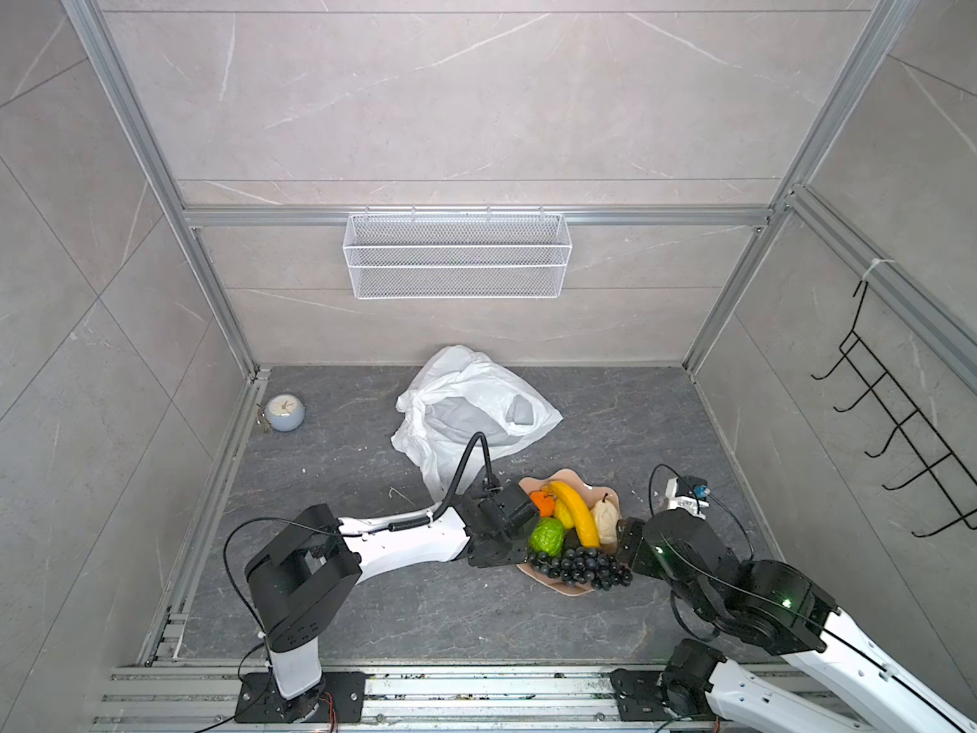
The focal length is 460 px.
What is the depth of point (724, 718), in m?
0.626
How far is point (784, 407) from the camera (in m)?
0.953
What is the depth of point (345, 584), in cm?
45.2
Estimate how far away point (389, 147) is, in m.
0.842
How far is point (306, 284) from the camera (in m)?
1.067
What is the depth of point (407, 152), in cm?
85.7
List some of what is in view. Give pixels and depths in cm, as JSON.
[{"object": "dark fake grapes bunch", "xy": [595, 569], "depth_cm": 79.1}, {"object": "white wire mesh basket", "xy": [534, 261], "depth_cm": 89.6}, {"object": "small grey-white round pot", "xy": [284, 412], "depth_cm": 108.1}]
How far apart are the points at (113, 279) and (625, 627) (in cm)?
106.0
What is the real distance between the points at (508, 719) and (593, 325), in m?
0.865
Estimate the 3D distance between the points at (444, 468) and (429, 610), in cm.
28.7
